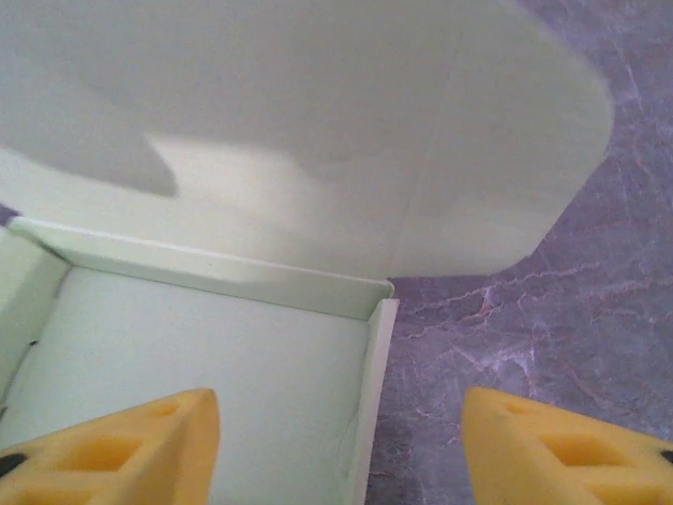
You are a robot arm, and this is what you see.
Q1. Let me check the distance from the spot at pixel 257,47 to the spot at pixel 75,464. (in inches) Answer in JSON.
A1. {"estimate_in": 3.2}

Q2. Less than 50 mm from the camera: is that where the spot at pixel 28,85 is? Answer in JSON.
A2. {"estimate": false}

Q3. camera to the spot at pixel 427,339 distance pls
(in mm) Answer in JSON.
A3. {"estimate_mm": 184}

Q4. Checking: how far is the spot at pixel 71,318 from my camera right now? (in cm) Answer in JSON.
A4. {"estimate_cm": 18.3}

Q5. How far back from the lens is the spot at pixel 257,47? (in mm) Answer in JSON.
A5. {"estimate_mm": 82}

